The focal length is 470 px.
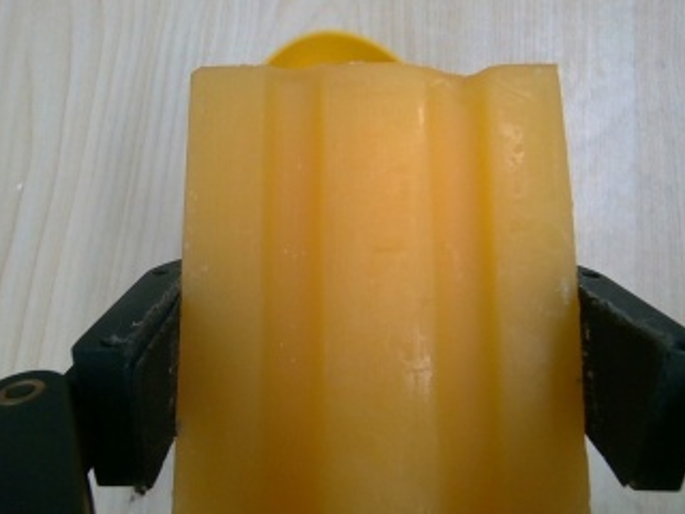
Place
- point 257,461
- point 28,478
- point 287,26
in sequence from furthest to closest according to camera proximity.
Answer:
1. point 287,26
2. point 257,461
3. point 28,478

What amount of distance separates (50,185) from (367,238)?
7.44 inches

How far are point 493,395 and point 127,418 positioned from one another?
5.6 cm

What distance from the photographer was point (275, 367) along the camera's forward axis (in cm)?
7.5

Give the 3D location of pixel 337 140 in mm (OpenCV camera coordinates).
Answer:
(-1, -19, 77)

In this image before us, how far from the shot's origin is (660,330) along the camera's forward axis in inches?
2.69

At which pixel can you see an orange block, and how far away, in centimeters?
(377,290), 7.4 centimeters

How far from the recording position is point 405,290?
0.245 ft

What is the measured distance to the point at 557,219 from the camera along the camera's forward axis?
0.258 ft

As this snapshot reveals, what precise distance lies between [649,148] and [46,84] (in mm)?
266

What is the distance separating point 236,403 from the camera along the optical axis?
0.075m

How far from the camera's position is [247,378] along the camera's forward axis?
2.97 inches

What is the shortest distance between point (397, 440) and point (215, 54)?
0.193 meters

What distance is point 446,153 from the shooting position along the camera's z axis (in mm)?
79

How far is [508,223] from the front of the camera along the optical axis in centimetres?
7.8

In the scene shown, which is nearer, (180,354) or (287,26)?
(180,354)

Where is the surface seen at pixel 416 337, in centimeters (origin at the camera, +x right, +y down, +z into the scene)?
(1.2, 1.3, 7.4)

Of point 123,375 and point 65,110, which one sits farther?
point 65,110
